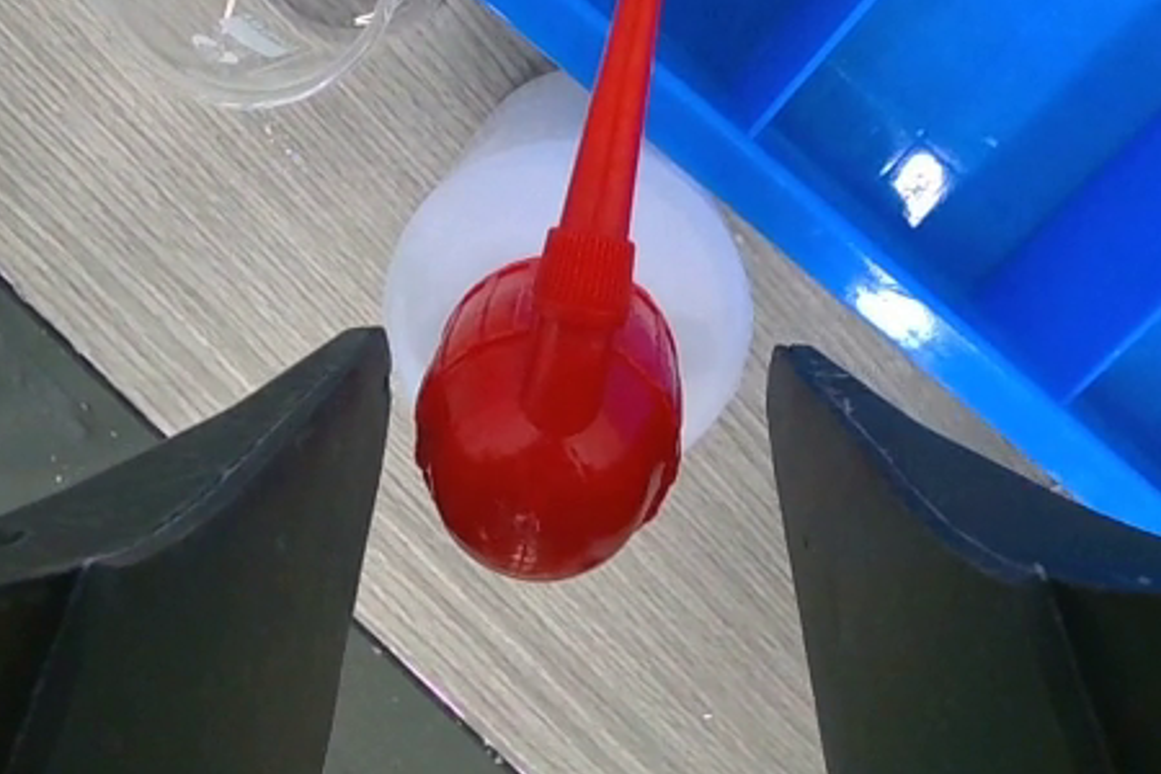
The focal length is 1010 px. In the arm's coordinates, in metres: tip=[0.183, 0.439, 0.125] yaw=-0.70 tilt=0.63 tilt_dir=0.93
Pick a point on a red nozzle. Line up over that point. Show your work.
Red nozzle: pixel (543, 421)
Spot straight below the gripper: (573, 363)
Gap right in the image: about -0.001 m
Gap up in the image: about 0.007 m, after correcting for the viewing angle (in raw pixels, the point is below the landing spot)
Image right, in the arm's axes = (cos(yaw), sin(yaw)) = (cos(-0.70), sin(-0.70)) = (0.765, -0.644)
Image up, in the arm's axes = (-sin(yaw), cos(yaw)) = (0.644, 0.765)
Move = gap right * image right + gap up * image up = -0.001 * (0.765, -0.644) + 0.007 * (0.644, 0.765) = (0.004, 0.006) m
New position = tip + move = (0.183, 0.439) + (0.004, 0.006) = (0.187, 0.445) m
Distance to move = sqrt(0.004^2 + 0.006^2) = 0.007 m
Lined up to begin with (within 0.02 m)? 0.007 < 0.02, so yes
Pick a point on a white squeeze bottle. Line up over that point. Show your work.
White squeeze bottle: pixel (465, 267)
Spot straight below the gripper: (573, 363)
Gap right in the image: about -0.016 m
Gap up in the image: about 0.014 m
Image right, in the arm's axes = (cos(yaw), sin(yaw)) = (cos(-0.70), sin(-0.70)) = (0.765, -0.644)
Image up, in the arm's axes = (-sin(yaw), cos(yaw)) = (0.644, 0.765)
Move = gap right * image right + gap up * image up = -0.016 * (0.765, -0.644) + 0.014 * (0.644, 0.765) = (-0.003, 0.021) m
New position = tip + move = (0.183, 0.439) + (-0.003, 0.021) = (0.180, 0.460) m
Distance to move = sqrt((-0.003)^2 + 0.021^2) = 0.021 m
Lined up to begin with (within 0.02 m)? 0.021 >= 0.02, so no
